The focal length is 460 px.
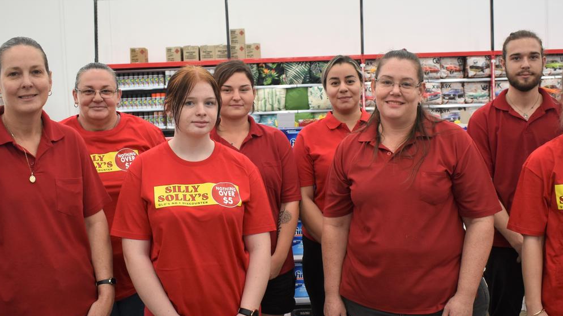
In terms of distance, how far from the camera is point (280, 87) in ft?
20.7

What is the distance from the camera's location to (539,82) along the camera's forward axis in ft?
7.14

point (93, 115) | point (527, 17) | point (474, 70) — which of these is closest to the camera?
point (93, 115)

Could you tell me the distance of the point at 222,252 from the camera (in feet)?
4.88

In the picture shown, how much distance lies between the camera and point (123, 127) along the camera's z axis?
7.21 feet

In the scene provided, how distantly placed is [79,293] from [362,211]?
1.05m

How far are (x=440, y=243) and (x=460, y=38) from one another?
6899mm

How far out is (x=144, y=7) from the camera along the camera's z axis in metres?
7.69

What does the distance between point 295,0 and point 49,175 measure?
6685 mm

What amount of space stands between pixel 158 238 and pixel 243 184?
1.07ft

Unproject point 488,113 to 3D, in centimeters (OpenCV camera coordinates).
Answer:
(101, -22, 222)

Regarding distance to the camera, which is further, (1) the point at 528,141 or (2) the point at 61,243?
(1) the point at 528,141

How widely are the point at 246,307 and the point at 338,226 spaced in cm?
49

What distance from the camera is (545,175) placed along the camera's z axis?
1.68m

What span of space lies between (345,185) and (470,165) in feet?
1.47

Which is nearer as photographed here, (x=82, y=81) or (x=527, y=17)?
(x=82, y=81)

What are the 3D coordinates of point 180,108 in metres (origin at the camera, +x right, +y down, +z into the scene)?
(-0.34, -0.17, 1.54)

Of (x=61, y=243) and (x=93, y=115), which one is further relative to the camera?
(x=93, y=115)

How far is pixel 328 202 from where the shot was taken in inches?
70.4

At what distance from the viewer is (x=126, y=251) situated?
1.51 m

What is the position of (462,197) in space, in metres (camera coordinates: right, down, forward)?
(0.63, 0.14, 1.58)

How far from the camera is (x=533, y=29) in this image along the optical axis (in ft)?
24.9

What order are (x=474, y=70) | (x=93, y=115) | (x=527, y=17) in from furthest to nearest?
(x=527, y=17) > (x=474, y=70) > (x=93, y=115)
